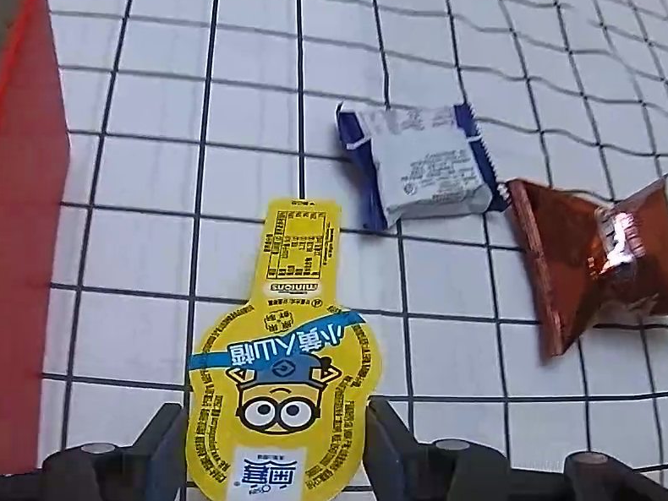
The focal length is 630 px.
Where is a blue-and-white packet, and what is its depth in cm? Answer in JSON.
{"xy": [421, 164], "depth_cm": 28.4}
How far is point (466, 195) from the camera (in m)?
0.286
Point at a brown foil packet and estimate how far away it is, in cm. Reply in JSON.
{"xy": [603, 253], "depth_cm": 25.8}
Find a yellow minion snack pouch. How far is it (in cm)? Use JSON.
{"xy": [281, 379], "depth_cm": 15.3}
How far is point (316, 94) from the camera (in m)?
0.312
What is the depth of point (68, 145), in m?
0.262
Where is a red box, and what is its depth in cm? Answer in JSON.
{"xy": [11, 227], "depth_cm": 18.1}
